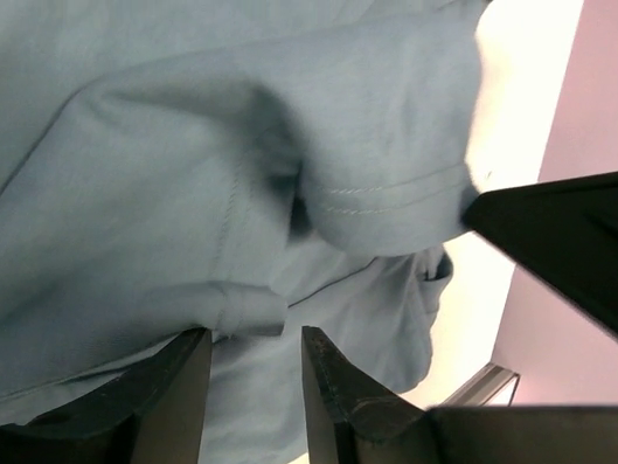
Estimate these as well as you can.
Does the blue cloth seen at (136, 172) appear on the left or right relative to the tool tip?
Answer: Left
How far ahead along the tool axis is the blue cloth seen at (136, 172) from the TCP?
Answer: 18 millimeters
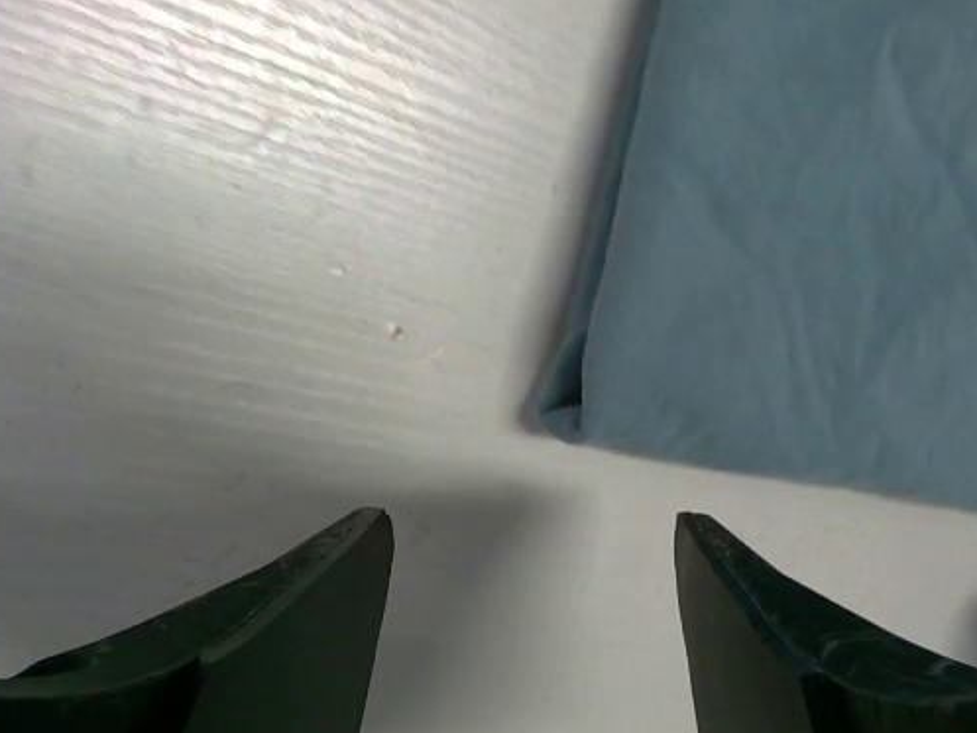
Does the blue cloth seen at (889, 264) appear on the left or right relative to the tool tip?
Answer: Right
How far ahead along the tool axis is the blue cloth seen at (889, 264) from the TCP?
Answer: 79 millimeters
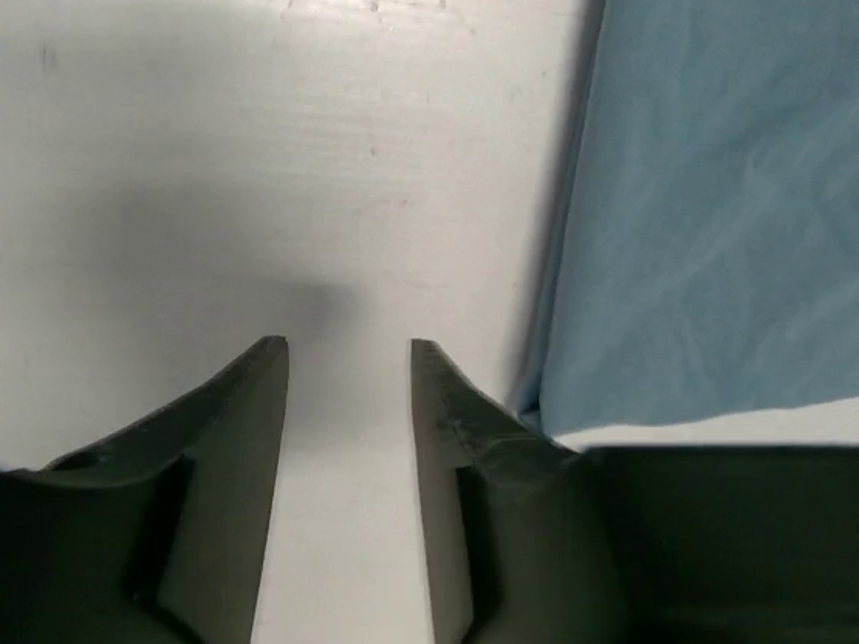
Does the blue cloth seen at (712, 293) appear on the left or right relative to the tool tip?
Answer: Right
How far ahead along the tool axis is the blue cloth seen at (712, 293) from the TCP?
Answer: 48 millimeters
